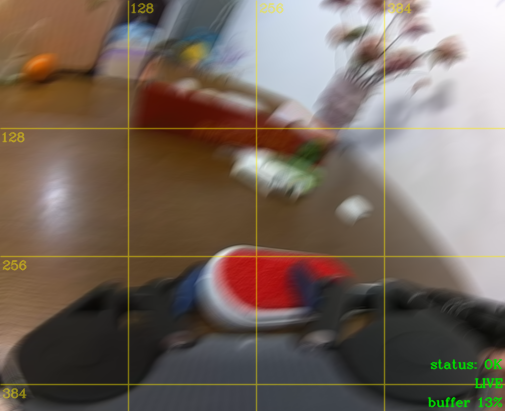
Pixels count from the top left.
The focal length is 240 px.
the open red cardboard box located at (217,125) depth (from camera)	33 cm.
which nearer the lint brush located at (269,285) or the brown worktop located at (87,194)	The lint brush.
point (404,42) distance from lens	65 cm.
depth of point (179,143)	32 cm.
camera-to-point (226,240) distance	22 cm.
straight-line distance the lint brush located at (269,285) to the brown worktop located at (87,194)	17 cm.
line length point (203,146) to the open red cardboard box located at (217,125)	4 cm.
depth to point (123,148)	26 cm.
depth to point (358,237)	34 cm.
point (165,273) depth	16 cm.
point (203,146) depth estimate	34 cm.
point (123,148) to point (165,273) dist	17 cm.
